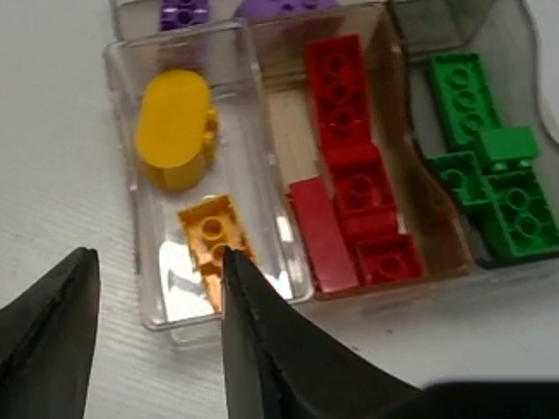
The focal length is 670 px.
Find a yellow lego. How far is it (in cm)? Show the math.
Pixel: (177, 122)
Edge pixels: (166, 187), (188, 71)
Size in the image = √((188 − 166)² + (187 − 71)²) = 118 px
Physical size ≈ 6.9 cm
Distance from the camera = focal length × physical size ÷ size in the image = 670 × 6.9 ÷ 118 = 39.2 cm
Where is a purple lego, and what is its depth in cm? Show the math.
Pixel: (184, 6)
Edge pixels: (162, 3), (208, 3)
Size in the image = 208 − 162 = 46 px
Physical size ≈ 3.0 cm
Distance from the camera = focal length × physical size ÷ size in the image = 670 × 3.0 ÷ 46 = 43.7 cm
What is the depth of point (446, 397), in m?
0.033
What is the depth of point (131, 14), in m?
0.454
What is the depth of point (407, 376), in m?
0.359
